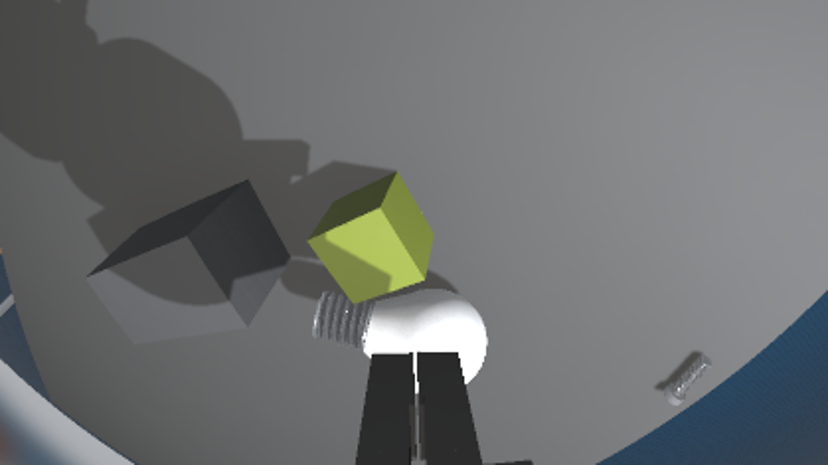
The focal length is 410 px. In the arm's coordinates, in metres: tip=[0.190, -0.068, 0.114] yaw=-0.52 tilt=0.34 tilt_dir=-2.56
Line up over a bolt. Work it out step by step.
Bolt: pixel (678, 386)
Spot straight below the gripper: (437, 256)
Gap right in the image ≈ 0.162 m
Gap up in the image ≈ -0.084 m
Image right, in the arm's axes = (cos(yaw), sin(yaw)) = (cos(-0.52), sin(-0.52)) = (0.868, -0.497)
Image up, in the arm's axes = (-sin(yaw), cos(yaw)) = (0.497, 0.868)
Move = gap right * image right + gap up * image up = 0.162 * (0.868, -0.497) + (-0.084) * (0.497, 0.868) = (0.099, -0.153) m
Goal = tip + move = (0.190, -0.068) + (0.099, -0.153) = (0.289, -0.221) m
Distance to move = sqrt(0.099^2 + (-0.153)^2) = 0.182 m
Lined up before the move (within 0.02 m)? 0.182 >= 0.02, so no
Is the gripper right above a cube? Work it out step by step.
Cube: pixel (374, 240)
Spot straight below the gripper: (437, 256)
Gap right in the image ≈ -0.021 m
Gap up in the image ≈ 0.029 m
Image right, in the arm's axes = (cos(yaw), sin(yaw)) = (cos(-0.52), sin(-0.52)) = (0.868, -0.497)
Image up, in the arm's axes = (-sin(yaw), cos(yaw)) = (0.497, 0.868)
Move = gap right * image right + gap up * image up = -0.021 * (0.868, -0.497) + 0.029 * (0.497, 0.868) = (-0.004, 0.036) m
Goal = tip + move = (0.190, -0.068) + (-0.004, 0.036) = (0.186, -0.032) m
Distance to move = sqrt((-0.004)^2 + 0.036^2) = 0.036 m
Lined up (within 0.02 m)? 0.036 >= 0.02, so no
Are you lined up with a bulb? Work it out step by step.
Bulb: pixel (406, 325)
Spot straight below the gripper: (437, 256)
Gap right in the image ≈ -0.010 m
Gap up in the image ≈ -0.013 m
Image right, in the arm's axes = (cos(yaw), sin(yaw)) = (cos(-0.52), sin(-0.52)) = (0.868, -0.497)
Image up, in the arm's axes = (-sin(yaw), cos(yaw)) = (0.497, 0.868)
Move = gap right * image right + gap up * image up = -0.010 * (0.868, -0.497) + (-0.013) * (0.497, 0.868) = (-0.015, -0.006) m
Goal = tip + move = (0.190, -0.068) + (-0.015, -0.006) = (0.175, -0.074) m
Distance to move = sqrt((-0.015)^2 + (-0.006)^2) = 0.016 m
Lined up (within 0.02 m)? 0.016 < 0.02, so yes
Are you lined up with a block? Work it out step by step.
Block: pixel (194, 270)
Spot straight below the gripper: (437, 256)
Gap right in the image ≈ -0.098 m
Gap up in the image ≈ 0.021 m (as if seen from straight overhead; perspective puts the point's pixel below the landing spot)
Image right, in the arm's axes = (cos(yaw), sin(yaw)) = (cos(-0.52), sin(-0.52)) = (0.868, -0.497)
Image up, in the arm's axes = (-sin(yaw), cos(yaw)) = (0.497, 0.868)
Move = gap right * image right + gap up * image up = -0.098 * (0.868, -0.497) + 0.021 * (0.497, 0.868) = (-0.075, 0.067) m
Goal = tip + move = (0.190, -0.068) + (-0.075, 0.067) = (0.115, -0.001) m
Distance to move = sqrt((-0.075)^2 + 0.067^2) = 0.101 m
Lined up (within 0.02 m)? 0.101 >= 0.02, so no
